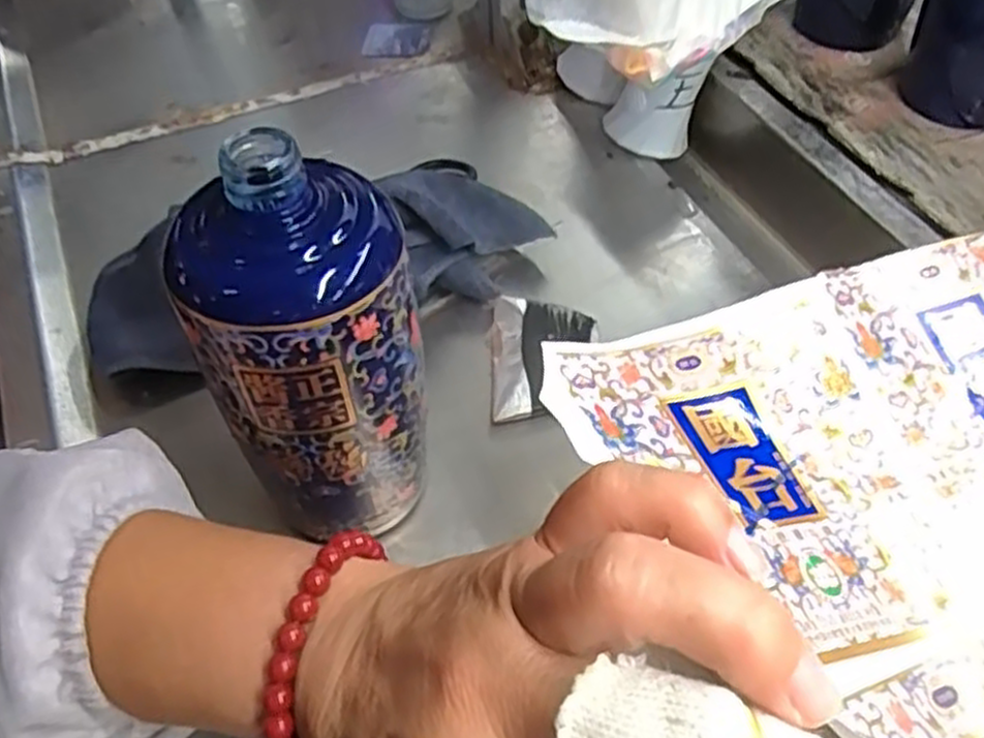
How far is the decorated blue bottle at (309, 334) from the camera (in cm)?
30.9
